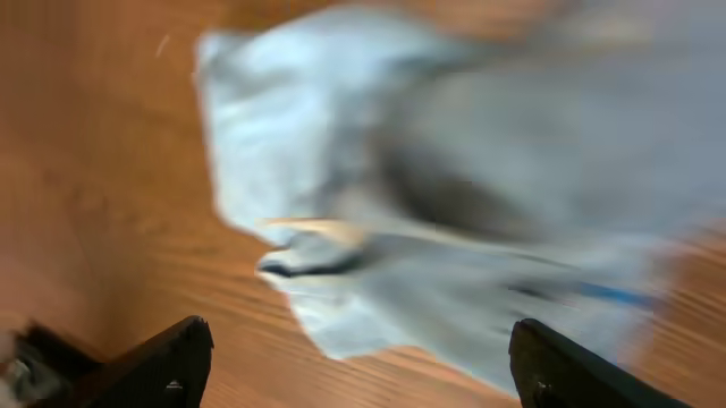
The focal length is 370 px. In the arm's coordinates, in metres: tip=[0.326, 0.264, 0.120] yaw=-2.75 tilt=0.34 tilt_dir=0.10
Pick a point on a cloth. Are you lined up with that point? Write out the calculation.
Cloth: pixel (480, 175)
Where the gripper would land: (433, 195)
Gap right in the image: about 0.024 m
Gap up in the image: about 0.015 m
Image right, in the arm's axes = (cos(yaw), sin(yaw)) = (cos(-2.75), sin(-2.75)) = (-0.924, -0.382)
Image up, in the arm's axes = (-sin(yaw), cos(yaw)) = (0.382, -0.924)
Move = gap right * image right + gap up * image up = 0.024 * (-0.924, -0.382) + 0.015 * (0.382, -0.924) = (-0.016, -0.023) m
Target = tip + move = (0.326, 0.264) + (-0.016, -0.023) = (0.310, 0.241) m
Length of the move = sqrt((-0.016)^2 + (-0.023)^2) = 0.028 m
Lined up (within 0.02 m)? 0.028 >= 0.02, so no
